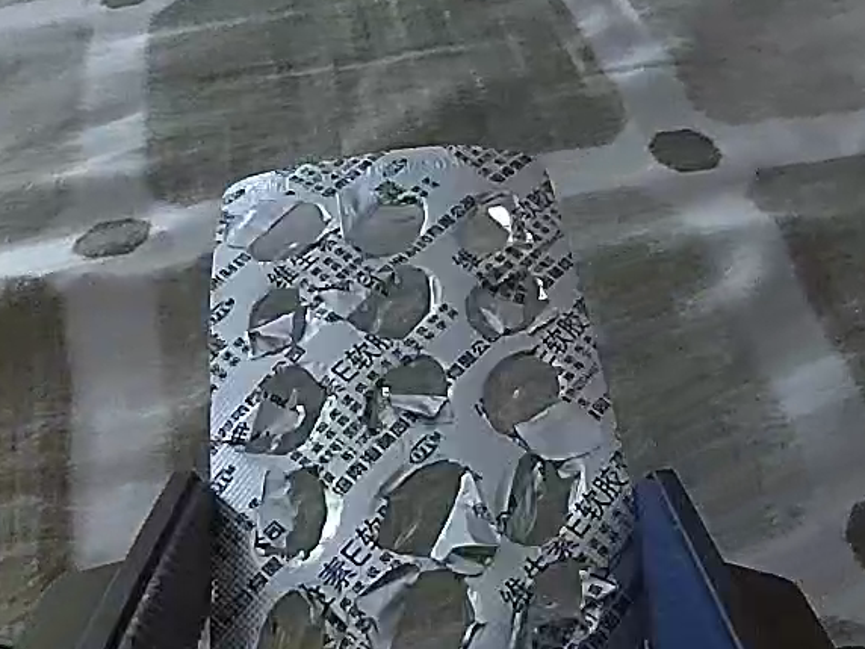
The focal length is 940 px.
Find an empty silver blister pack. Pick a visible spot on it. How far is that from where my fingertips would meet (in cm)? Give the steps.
Where the fingertips would meet: pixel (415, 511), depth ≈ 13.1 cm
Empty silver blister pack: pixel (416, 425), depth ≈ 12.4 cm
Ahead = object depth − fingertip depth = 12.4 − 13.1 = -0.7 cm
Right of the fingertips ≈ 0.0 cm
Down from the fingertips ≈ -1.4 cm
Total distance = √(ahead² + right² + down²) = √((-0.7)² + 0.0² + (-1.4)²) = 1.6 cm
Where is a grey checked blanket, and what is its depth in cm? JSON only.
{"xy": [354, 61], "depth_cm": 23.0}
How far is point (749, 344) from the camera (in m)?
0.171
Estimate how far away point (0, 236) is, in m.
0.190
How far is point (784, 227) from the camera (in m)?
0.190
